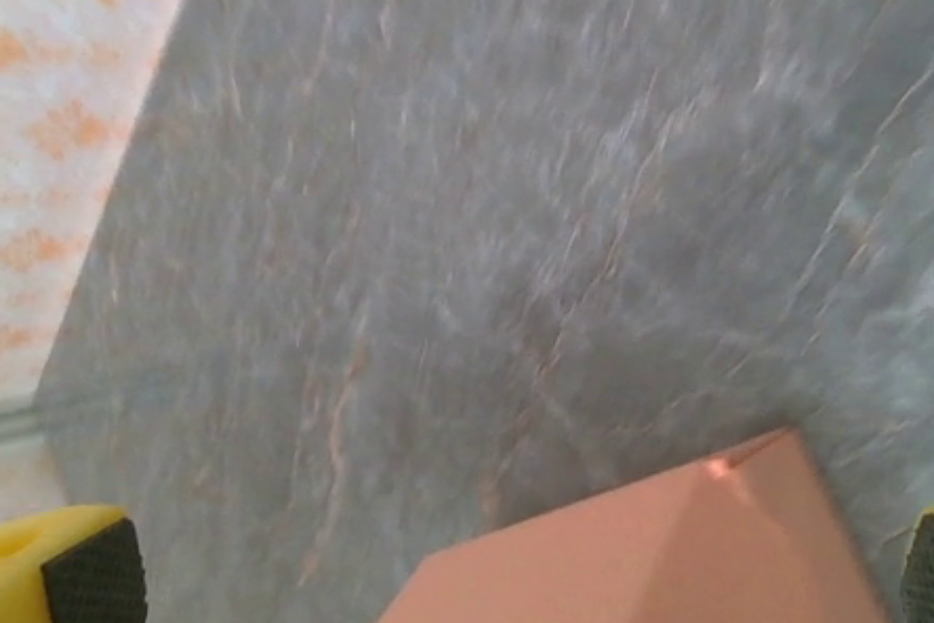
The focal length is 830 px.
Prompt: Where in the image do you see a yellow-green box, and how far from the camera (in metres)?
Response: no yellow-green box in this image

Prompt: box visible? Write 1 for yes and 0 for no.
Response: 1

